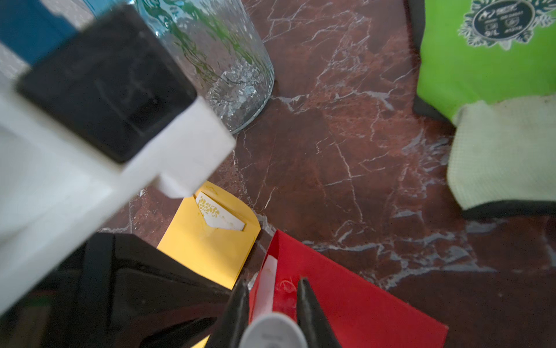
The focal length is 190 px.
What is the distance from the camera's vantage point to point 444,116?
130mm

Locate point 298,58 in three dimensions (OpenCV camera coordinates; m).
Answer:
(0.031, -0.126, 0.227)

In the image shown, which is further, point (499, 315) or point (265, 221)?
point (265, 221)

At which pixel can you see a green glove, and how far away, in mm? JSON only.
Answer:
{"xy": [481, 57], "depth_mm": 127}

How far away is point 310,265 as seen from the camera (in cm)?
14.1

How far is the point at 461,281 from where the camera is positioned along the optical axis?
106 mm

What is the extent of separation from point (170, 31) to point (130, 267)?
14.5cm

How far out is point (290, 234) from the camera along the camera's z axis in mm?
158

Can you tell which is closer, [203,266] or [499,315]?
[499,315]

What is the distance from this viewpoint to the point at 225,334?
6.1 cm

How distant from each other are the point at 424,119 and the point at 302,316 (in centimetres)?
15.2

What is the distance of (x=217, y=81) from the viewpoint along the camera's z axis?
7.09 inches

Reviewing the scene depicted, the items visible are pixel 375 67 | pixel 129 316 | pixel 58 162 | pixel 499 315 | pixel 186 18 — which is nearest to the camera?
pixel 58 162

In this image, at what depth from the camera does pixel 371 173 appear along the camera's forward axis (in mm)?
147

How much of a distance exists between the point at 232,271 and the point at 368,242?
11.0 cm

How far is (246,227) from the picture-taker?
0.576 feet

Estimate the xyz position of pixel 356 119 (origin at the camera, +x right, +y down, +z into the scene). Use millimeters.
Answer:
(73, -45, 168)

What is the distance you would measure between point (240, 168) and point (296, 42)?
160mm
